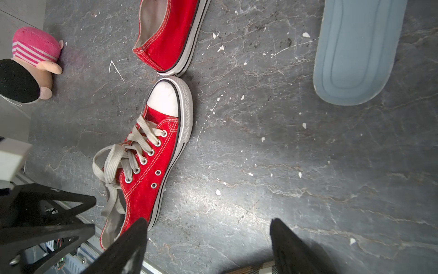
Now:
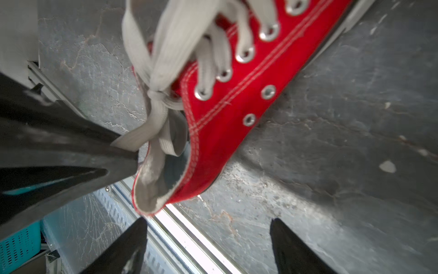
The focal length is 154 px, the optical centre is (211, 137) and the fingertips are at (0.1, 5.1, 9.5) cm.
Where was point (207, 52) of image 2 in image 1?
[127, 164]
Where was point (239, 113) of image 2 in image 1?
[147, 184]
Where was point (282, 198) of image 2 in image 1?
[189, 222]
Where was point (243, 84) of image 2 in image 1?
[145, 172]
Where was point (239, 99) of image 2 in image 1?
[145, 178]
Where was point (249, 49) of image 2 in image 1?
[144, 159]
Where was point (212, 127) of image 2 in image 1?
[135, 193]
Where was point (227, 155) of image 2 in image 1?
[148, 204]
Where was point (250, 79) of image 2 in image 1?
[148, 170]
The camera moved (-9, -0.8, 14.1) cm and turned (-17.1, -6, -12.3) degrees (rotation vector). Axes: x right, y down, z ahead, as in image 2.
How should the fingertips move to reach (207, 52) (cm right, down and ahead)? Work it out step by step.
Match in image 1: (127, 164)
Lens distortion: small
Corrected for the turn = (127, 164) rotated by (17.1, 6, 12.3) degrees = (147, 102)
Disparity in x = 147 − 207 = -60 px
Pixels from centre = 147 − 211 = -64 px
Depth = (focal length × move right − pixels from centre × move ahead) / disparity = (154 × (-9) − (-64) × 14.1) / (-60) = (-1386 − (-902.4)) / (-60) = -483.6 / (-60) = 8.1 cm
Right of the camera ≈ -0.2 cm
Down from the camera ≈ -4.2 cm
Offset = (right, down, depth) − fingertips = (-0.2, -4.2, 8.1) − (0.1, 5.1, 9.5) = (-0.3, -9.3, -1.4) cm
Between the fingers? no
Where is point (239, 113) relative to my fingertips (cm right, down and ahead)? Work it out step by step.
Match in image 1: (147, 184)
Lens distortion: small
Corrected for the turn = (147, 184) rotated by (17.1, 6, 12.3) degrees = (164, 124)
Disparity in x = 164 − 239 = -75 px
Pixels from centre = 164 − 211 = -47 px
Depth = (focal length × move right − pixels from centre × move ahead) / disparity = (154 × (-9) − (-47) × 14.1) / (-75) = (-1386 − (-662.7)) / (-75) = -723.3 / (-75) = 9.6 cm
Right of the camera = (x − centre x) × depth / focal length = (239 − 211) × 9.6 / 154 = 1.7 cm
Down from the camera = (y − centre y) × depth / focal length = (113 − 137) × 9.6 / 154 = -1.5 cm
Offset = (right, down, depth) − fingertips = (1.7, -1.5, 9.6) − (0.1, 5.1, 9.5) = (1.6, -6.6, 0.1) cm
Between the fingers? no
